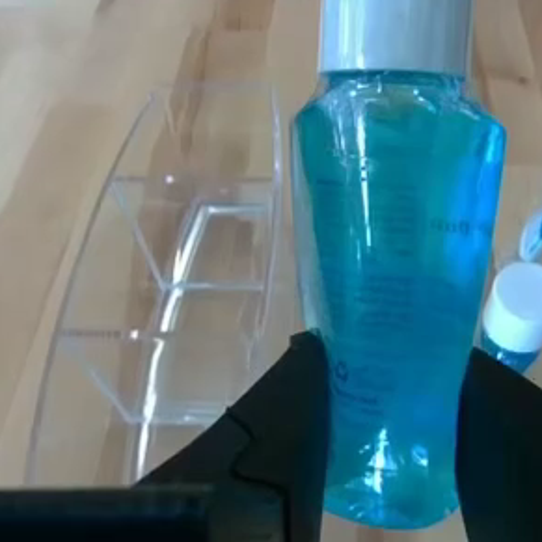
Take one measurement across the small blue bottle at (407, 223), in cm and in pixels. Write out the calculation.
True size ~ 3.2 cm
Endpoints: (295, 223), (492, 223)
Size in the image = 492 - 295 = 197 px
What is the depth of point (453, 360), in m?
0.094
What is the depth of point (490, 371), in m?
0.091
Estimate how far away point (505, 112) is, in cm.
32.5
